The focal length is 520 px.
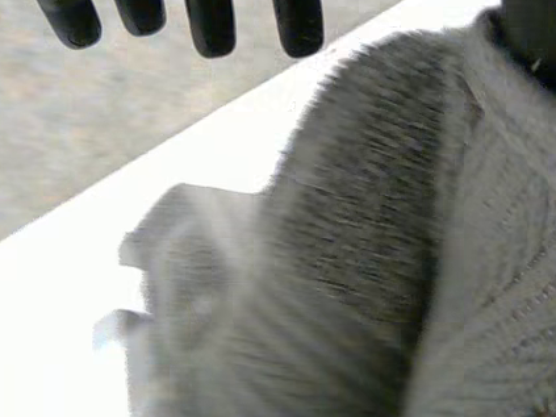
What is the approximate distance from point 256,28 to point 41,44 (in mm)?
264

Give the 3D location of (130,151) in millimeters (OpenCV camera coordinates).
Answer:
(-188, -73, 663)

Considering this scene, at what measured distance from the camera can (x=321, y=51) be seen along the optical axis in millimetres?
700

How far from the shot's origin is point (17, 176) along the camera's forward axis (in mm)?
627

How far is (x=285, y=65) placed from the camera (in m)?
0.700

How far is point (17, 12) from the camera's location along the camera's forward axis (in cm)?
57.8

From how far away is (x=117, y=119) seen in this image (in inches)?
25.49

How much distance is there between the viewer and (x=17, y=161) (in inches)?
24.50

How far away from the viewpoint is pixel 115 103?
0.641 metres

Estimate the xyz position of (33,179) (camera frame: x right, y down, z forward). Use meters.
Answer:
(-0.296, -0.036, 0.634)

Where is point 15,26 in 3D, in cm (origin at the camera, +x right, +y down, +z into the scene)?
(-29.8, -20.6, 58.1)

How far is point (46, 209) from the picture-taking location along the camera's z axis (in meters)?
0.647

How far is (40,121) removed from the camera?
61.8 centimetres
